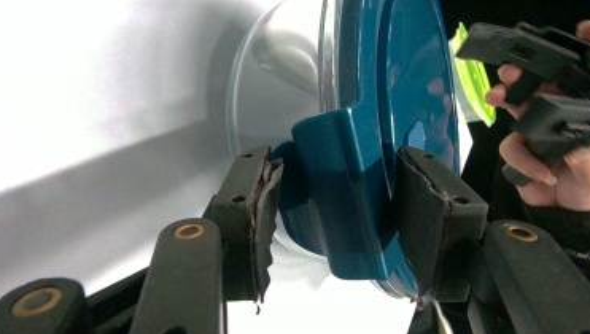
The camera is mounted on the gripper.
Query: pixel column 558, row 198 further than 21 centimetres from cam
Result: Yes
